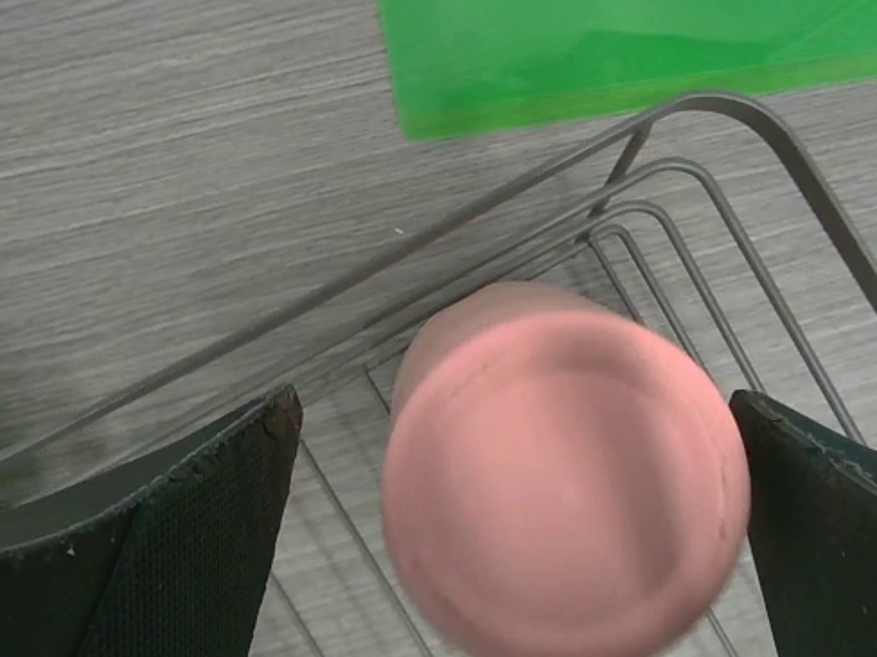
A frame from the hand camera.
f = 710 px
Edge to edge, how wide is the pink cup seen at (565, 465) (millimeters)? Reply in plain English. The real-world width of the pink cup seen at (565, 465) is close to 60 millimeters.
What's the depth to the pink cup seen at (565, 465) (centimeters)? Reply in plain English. From where the picture was taken, the pink cup seen at (565, 465) is about 11.0 centimeters away.
